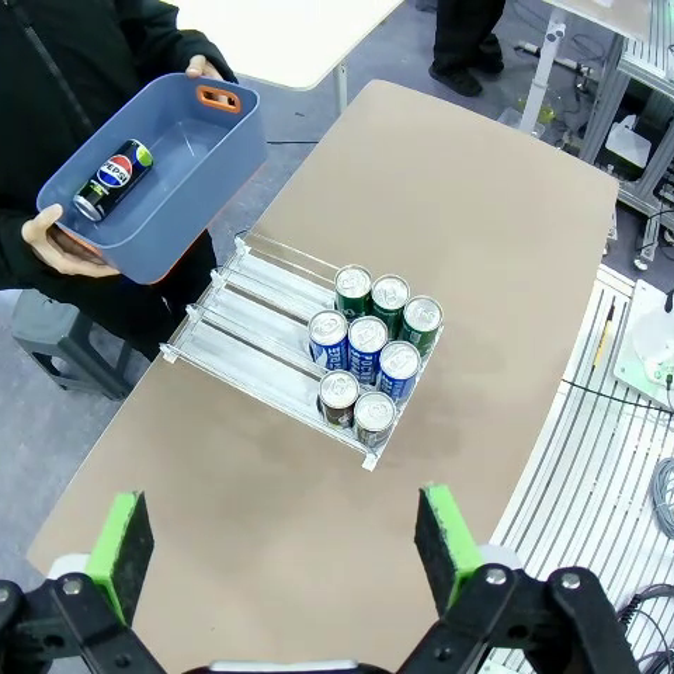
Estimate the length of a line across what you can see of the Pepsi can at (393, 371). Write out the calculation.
Actual size ≈ 4.6 cm
Edges: (380, 370), (416, 374)
Apparent size = √((416 − 380)² + (374 − 370)²) = 36 px
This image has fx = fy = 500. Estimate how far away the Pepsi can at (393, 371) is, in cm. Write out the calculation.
Depth = focal length × actual size / apparent size = 500 × 4.6 / 36 = 63.9 cm
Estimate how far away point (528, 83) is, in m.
2.21
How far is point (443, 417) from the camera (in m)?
0.73
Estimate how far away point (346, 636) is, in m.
0.62
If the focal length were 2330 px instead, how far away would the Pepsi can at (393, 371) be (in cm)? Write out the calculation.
Depth = focal length × actual size / apparent size = 2330 × 4.6 / 36 = 297.7 cm
